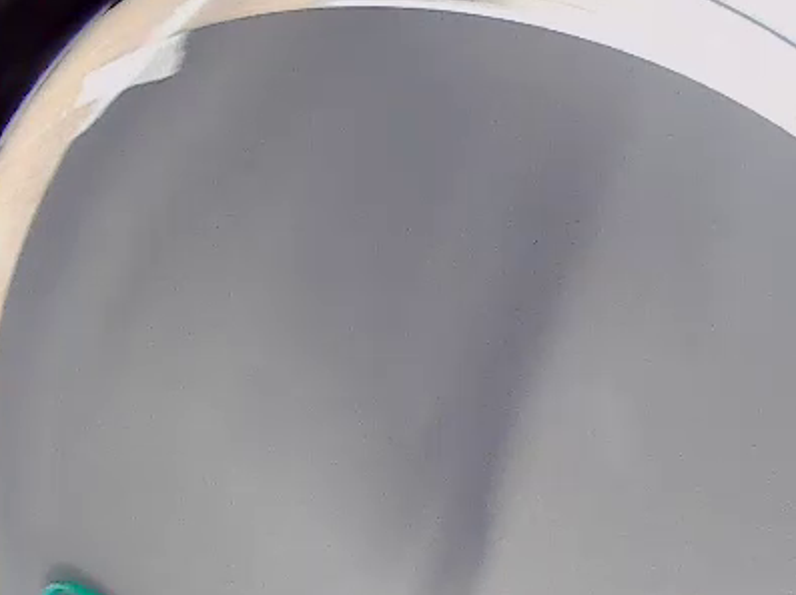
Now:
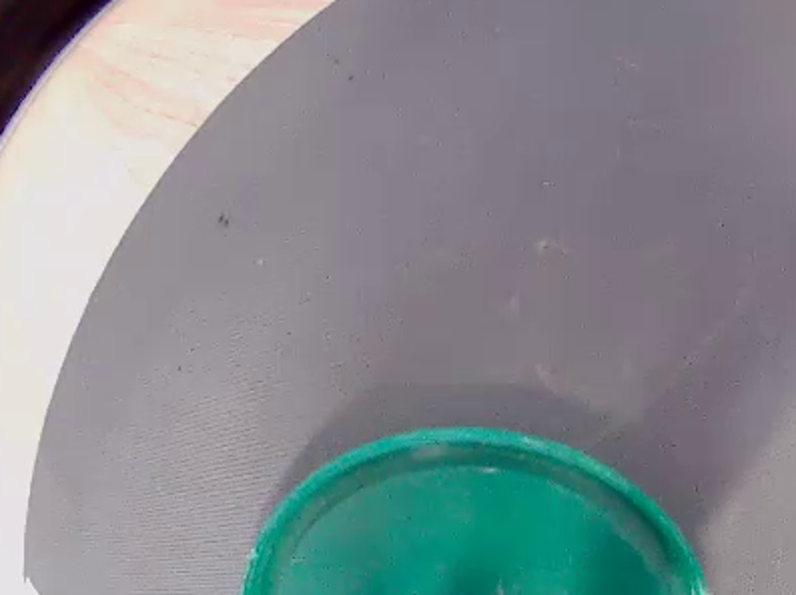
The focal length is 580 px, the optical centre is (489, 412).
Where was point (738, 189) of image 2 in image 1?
[84, 409]
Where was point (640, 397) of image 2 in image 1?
[82, 556]
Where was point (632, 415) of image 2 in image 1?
[83, 566]
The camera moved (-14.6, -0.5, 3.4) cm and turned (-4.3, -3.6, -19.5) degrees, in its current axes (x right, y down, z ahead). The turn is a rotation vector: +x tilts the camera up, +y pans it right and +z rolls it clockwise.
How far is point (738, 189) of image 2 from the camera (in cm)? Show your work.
In image 1: (84, 409)
Lens distortion: too large to triangulate
Estimated depth ≈ 8.7 cm
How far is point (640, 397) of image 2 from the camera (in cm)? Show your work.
In image 1: (82, 556)
Lens distortion: too large to triangulate
Estimated depth ≈ 9.0 cm
